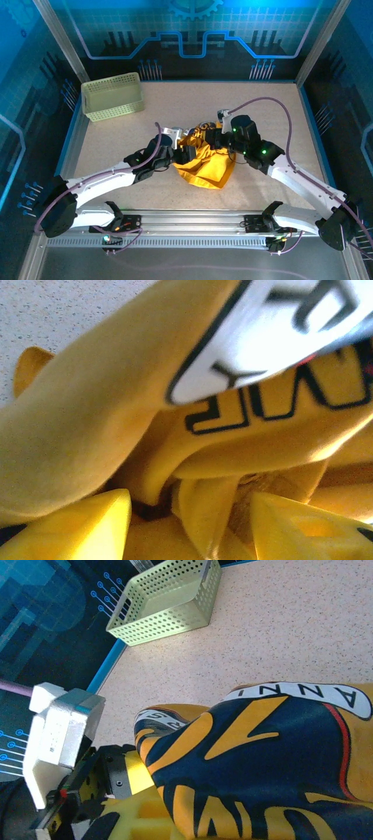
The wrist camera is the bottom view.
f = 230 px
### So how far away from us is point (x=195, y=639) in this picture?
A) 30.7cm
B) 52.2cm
B

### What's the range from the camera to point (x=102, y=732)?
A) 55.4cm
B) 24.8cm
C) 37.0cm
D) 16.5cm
A

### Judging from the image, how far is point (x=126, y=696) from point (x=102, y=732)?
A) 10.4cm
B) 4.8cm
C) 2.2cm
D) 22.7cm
A

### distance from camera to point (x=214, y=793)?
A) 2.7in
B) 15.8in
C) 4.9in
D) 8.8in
A

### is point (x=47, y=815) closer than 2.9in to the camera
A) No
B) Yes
A

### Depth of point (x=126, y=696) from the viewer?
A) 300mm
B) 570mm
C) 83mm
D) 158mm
B

